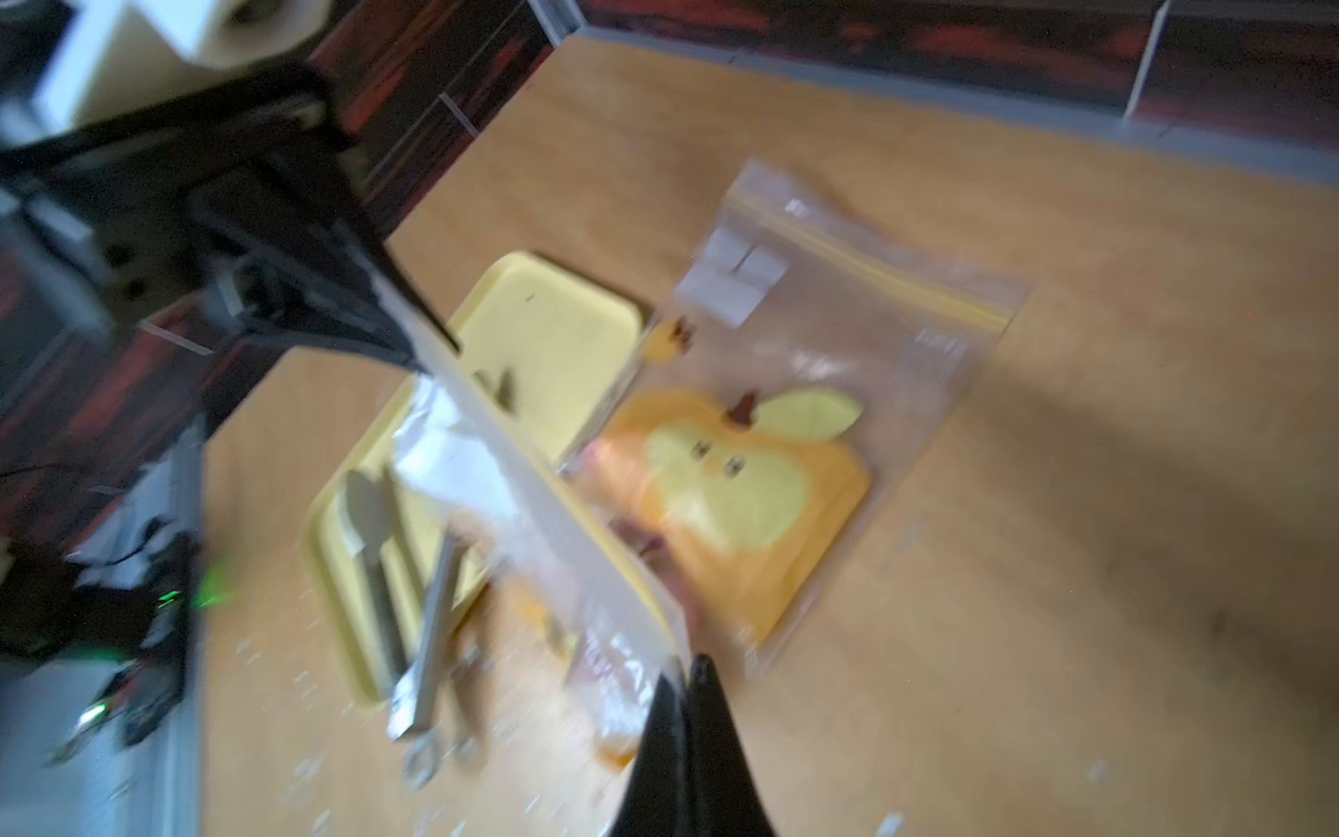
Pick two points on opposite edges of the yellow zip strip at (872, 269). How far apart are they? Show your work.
Real size ~ 15.5 cm
Edges: (752, 218), (1005, 327)
Apparent size = sqrt((1005 - 752)**2 + (327 - 218)**2) = 275 px
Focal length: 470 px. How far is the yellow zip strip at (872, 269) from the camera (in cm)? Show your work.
Depth = focal length * real size / apparent size = 470 * 15.5 / 275 = 26.5 cm
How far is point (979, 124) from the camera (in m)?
0.283
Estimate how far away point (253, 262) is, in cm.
14.5
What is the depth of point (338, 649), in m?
0.337
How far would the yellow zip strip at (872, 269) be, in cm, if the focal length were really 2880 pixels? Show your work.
Depth = focal length * real size / apparent size = 2880 * 15.5 / 275 = 162.3 cm
